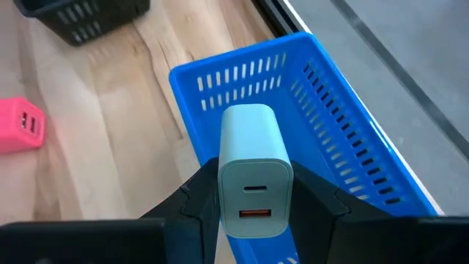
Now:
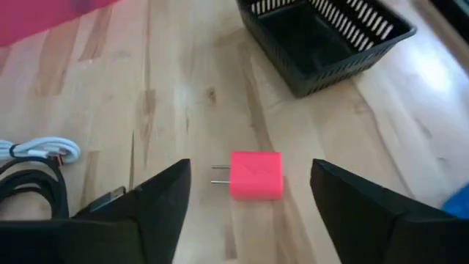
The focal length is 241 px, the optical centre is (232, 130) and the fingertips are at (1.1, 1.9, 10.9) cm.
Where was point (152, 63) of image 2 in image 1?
out of view
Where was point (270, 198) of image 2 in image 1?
[23, 147]
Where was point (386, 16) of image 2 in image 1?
out of view
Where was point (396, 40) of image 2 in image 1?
out of view
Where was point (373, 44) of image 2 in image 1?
out of view
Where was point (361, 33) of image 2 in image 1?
out of view
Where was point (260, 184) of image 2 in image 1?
out of view
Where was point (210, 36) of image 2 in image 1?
out of view
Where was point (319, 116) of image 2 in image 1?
[97, 62]
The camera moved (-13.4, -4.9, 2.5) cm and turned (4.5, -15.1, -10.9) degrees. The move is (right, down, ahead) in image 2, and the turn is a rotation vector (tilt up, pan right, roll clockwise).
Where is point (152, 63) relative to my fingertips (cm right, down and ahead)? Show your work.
In image 1: out of view, so can't triangulate
Estimated depth ≈ 28.0 cm
Right of the camera = (x - centre x) · depth / focal length = (152 - 232) · 28.0 / 241 = -9.3 cm
Down from the camera = (y - centre y) · depth / focal length = (63 - 130) · 28.0 / 241 = -7.8 cm
Offset = (right, down, depth) - fingertips = (-9.3, -7.8, 28.0) - (1.1, 1.9, 10.9) = (-10.4, -9.7, 17.1) cm
Between the fingers? no
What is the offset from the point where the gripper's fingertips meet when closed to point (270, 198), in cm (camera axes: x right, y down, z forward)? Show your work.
In image 1: (23, 147)
Lens distortion: small
With the camera's turn undone = (23, 147) rotated by (-4.5, 15.1, 10.9) degrees = (114, 134)
Shift in x = 114 - 270 = -156 px
Pixels from centre = 114 - 232 = -118 px
Depth = (focal length · move right - pixels from centre · move ahead) / shift = (241 · (-13.4) - (-118) · 2.5) / (-156) = (-3229.4 - (-295)) / (-156) = -2934.4 / (-156) = 18.8 cm
Right of the camera = (x - centre x) · depth / focal length = (270 - 232) · 18.8 / 241 = 3.0 cm
Down from the camera = (y - centre y) · depth / focal length = (198 - 130) · 18.8 / 241 = 5.3 cm
Offset = (right, down, depth) - fingertips = (3.0, 5.3, 18.8) - (1.1, 1.9, 10.9) = (1.9, 3.4, 7.9) cm
Between the fingers? no
